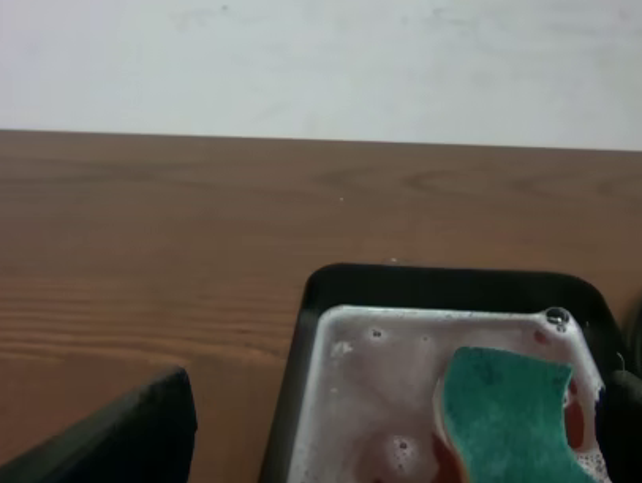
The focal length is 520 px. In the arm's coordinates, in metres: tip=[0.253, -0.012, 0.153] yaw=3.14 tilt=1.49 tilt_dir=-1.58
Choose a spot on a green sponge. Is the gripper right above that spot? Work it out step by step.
Green sponge: at (505, 387)
Where the gripper would land: below the picture
Offset right in the picture ≈ 0.068 m
Offset up in the picture ≈ 0.123 m
Picture right, in the arm's axes = (cos(yaw), sin(yaw)) = (cos(3.14), sin(3.14)) = (-1.000, 0.002)
Picture up, in the arm's axes = (-sin(yaw), cos(yaw)) = (-0.002, -1.000)
Move = offset right × picture right + offset up × picture up = 0.068 × (-1.000, 0.002) + 0.123 × (-0.002, -1.000) = (-0.068, -0.123) m
Goal = tip + move = (0.253, -0.012) + (-0.068, -0.123) = (0.185, -0.135) m
Length of the move = √((-0.068)² + (-0.123)²) = 0.141 m
Lined up (within 0.02 m)? 0.141 ≥ 0.02, so no
